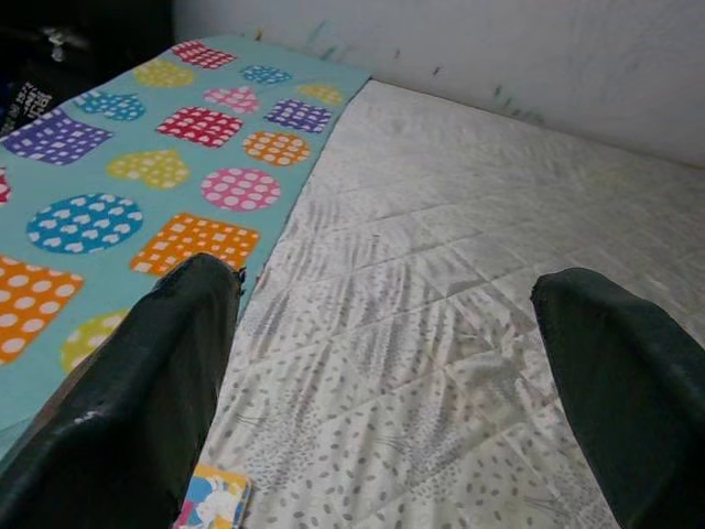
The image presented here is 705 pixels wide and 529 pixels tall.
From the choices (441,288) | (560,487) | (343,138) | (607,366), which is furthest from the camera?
(343,138)

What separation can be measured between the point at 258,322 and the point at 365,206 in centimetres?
32.3

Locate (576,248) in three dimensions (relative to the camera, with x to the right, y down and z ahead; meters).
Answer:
(0.408, -0.026, 0.822)

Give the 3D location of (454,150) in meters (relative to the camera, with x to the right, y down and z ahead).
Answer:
(0.233, -0.261, 1.043)

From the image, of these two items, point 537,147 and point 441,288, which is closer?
point 441,288

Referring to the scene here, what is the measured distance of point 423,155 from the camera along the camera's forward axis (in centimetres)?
98.3

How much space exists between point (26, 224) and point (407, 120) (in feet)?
2.720

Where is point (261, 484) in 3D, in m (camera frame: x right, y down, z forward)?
(-0.083, 0.198, 0.403)

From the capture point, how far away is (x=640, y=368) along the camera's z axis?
67mm

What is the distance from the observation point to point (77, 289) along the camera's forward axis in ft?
1.731

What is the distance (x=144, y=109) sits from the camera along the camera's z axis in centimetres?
88.2

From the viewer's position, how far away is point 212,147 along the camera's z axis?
32.73 inches

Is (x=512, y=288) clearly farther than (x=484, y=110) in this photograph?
No

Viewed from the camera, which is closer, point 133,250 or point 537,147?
point 133,250

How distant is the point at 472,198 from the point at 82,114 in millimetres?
748

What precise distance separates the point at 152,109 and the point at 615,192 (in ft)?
3.392

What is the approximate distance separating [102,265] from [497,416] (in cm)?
51.0

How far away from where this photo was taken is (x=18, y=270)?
0.532 metres

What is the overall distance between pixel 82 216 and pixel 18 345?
0.228 meters

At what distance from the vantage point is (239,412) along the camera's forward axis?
1.475 feet

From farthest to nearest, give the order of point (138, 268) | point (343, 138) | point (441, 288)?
point (343, 138) → point (441, 288) → point (138, 268)

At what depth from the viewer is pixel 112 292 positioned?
1.750 ft

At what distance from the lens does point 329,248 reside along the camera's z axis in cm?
67.8
